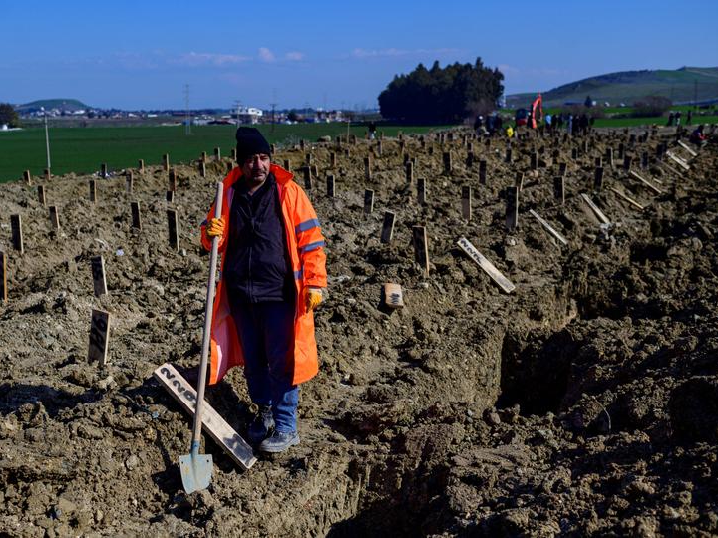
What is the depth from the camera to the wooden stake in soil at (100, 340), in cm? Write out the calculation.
Opposite edges: (103, 310), (98, 365)
Real size across the view ≈ 36.0 cm
Apparent size = √((103 - 98)² + (365 - 310)²) = 55 px
Focal length ≈ 900 px
Depth = focal length · real size / apparent size = 900 · 36.0 / 55 = 589.1 cm
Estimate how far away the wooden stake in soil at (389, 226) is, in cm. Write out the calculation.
Opposite edges: (391, 211), (385, 244)
Real size across the view ≈ 38.8 cm
Apparent size = √((391 - 385)² + (244 - 211)²) = 34 px
Depth = focal length · real size / apparent size = 900 · 38.8 / 34 = 1027.1 cm
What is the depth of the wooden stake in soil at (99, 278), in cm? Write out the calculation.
Opposite edges: (97, 255), (100, 296)
Real size across the view ≈ 37.3 cm
Apparent size = √((100 - 97)² + (296 - 255)²) = 41 px
Depth = focal length · real size / apparent size = 900 · 37.3 / 41 = 818.8 cm
